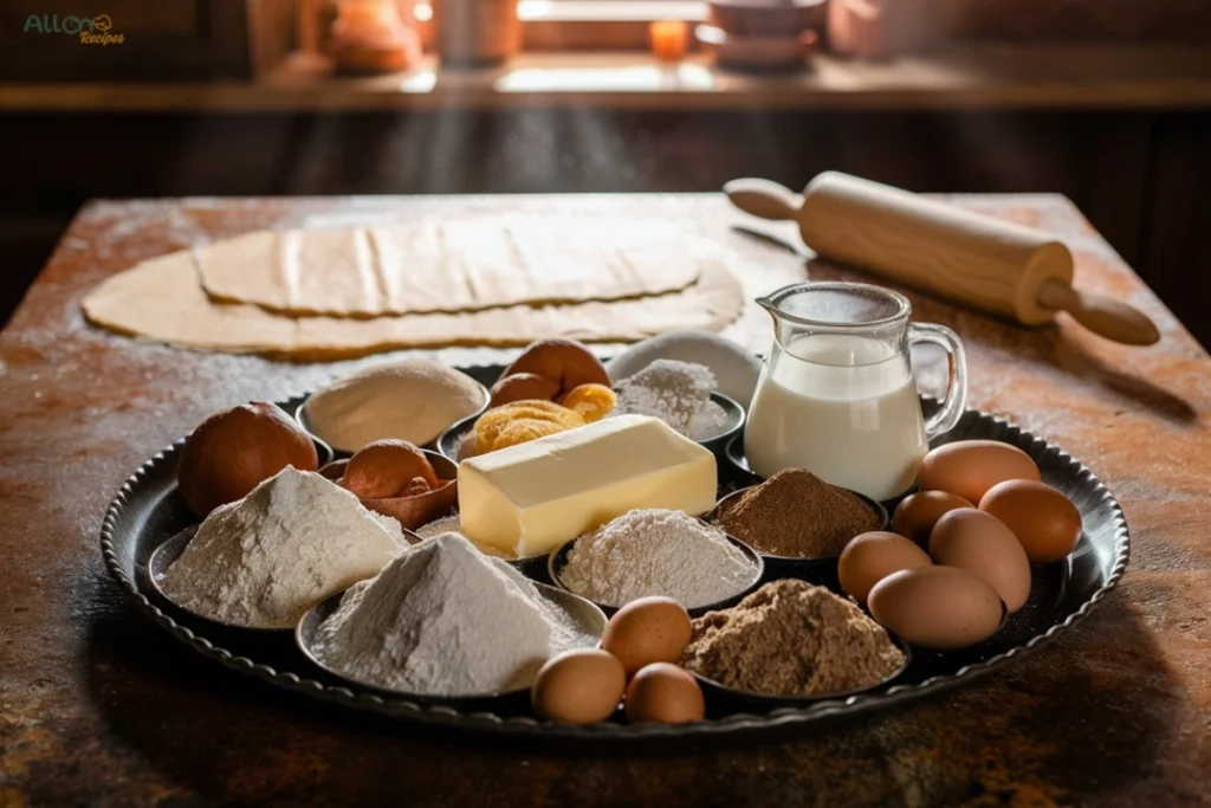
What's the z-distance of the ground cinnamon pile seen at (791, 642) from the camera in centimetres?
88.7 cm
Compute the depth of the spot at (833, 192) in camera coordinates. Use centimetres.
159.4 cm
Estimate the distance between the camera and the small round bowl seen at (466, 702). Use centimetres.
87.2 cm
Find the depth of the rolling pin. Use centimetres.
148.8 cm
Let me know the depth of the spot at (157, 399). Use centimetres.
130.9 cm
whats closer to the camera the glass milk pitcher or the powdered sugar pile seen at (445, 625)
The powdered sugar pile
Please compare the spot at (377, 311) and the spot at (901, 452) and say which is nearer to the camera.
The spot at (901, 452)
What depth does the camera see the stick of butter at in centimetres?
100.5 cm
